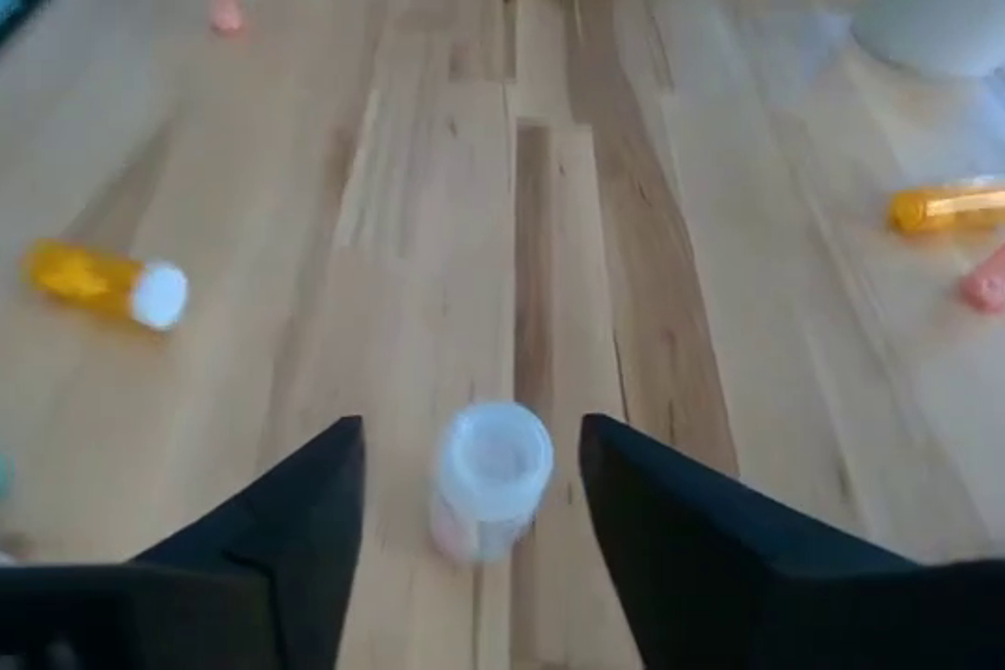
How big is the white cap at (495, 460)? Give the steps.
True span ≈ 3.2 cm
Endpoints: (495, 402), (495, 520)
Apparent span = 520 - 402 = 118 px
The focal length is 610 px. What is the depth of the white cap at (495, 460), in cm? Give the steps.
Distance = focal length · true span / apparent span = 610 · 3.2 / 118 = 16.5 cm
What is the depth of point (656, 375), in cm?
25.6
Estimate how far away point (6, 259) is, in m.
0.275
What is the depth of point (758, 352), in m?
0.264
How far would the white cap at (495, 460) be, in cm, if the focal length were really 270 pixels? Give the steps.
Distance = focal length · true span / apparent span = 270 · 3.2 / 118 = 7.3 cm
